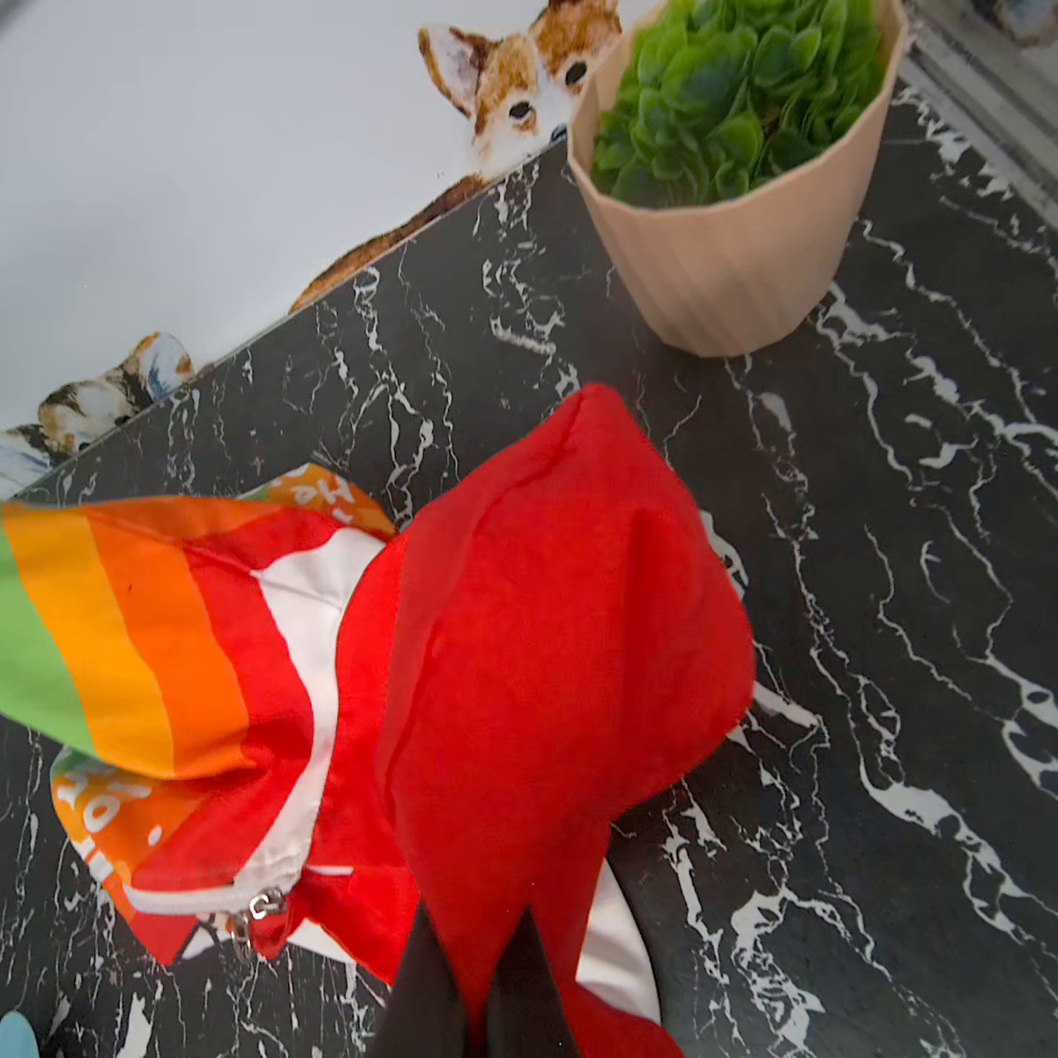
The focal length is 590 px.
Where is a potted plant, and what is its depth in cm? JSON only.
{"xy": [732, 108], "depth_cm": 25.2}
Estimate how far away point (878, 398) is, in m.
0.31
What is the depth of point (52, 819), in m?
0.48
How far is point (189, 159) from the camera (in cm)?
46.1
